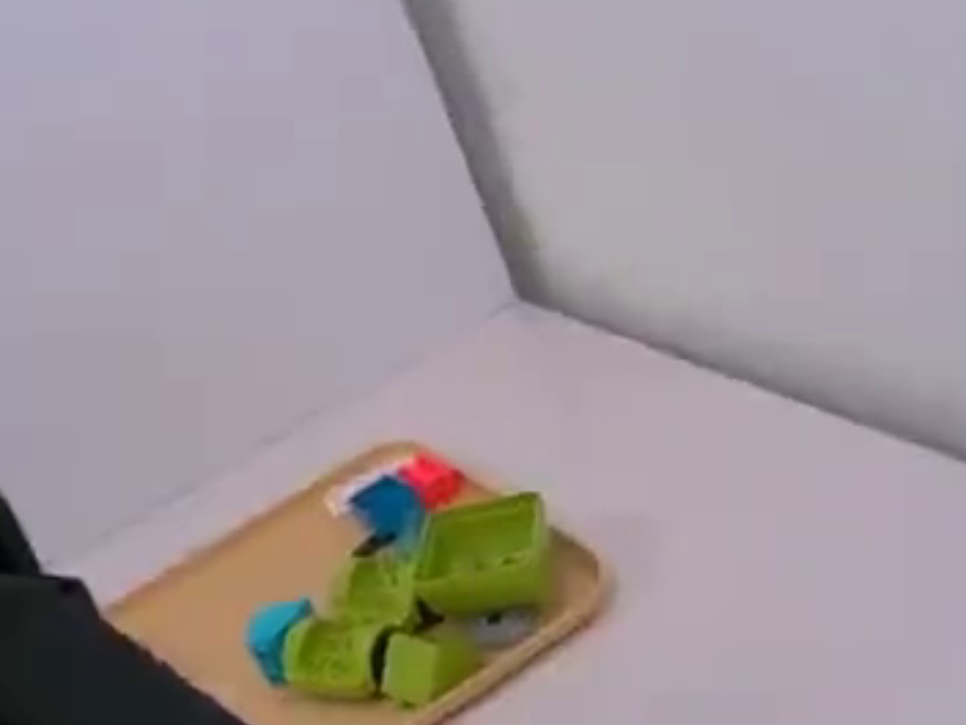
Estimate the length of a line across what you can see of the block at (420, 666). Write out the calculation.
Real size ~ 4.9 cm
Endpoints: (382, 673), (482, 657)
Size in the image = sqrt((482 - 382)**2 + (673 - 657)**2) = 101 px
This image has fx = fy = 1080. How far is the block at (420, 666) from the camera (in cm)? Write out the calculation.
Depth = focal length * real size / size in the image = 1080 * 4.9 / 101 = 52.4 cm
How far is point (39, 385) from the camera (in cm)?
77.7
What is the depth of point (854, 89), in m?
0.510
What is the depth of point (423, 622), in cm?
56.1
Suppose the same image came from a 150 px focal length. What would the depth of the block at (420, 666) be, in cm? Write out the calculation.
Depth = focal length * real size / size in the image = 150 * 4.9 / 101 = 7.3 cm
